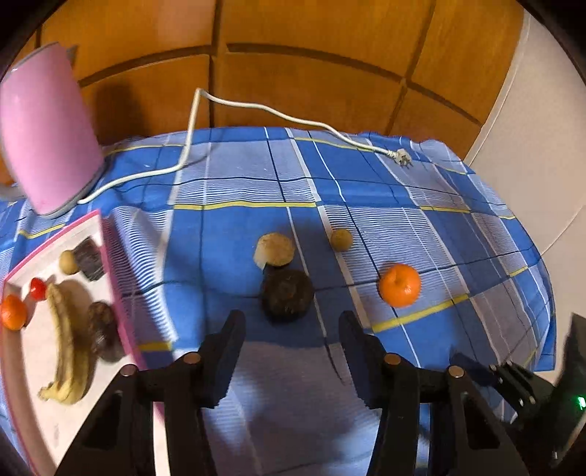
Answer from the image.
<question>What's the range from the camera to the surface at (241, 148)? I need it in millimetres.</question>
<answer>about 311 mm</answer>
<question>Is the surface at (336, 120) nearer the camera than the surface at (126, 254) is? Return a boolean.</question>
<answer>false</answer>
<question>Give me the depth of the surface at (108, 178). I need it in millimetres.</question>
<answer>about 232 mm</answer>
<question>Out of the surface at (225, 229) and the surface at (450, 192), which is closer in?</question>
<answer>the surface at (225, 229)</answer>
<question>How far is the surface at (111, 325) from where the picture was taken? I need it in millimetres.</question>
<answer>about 107 mm</answer>
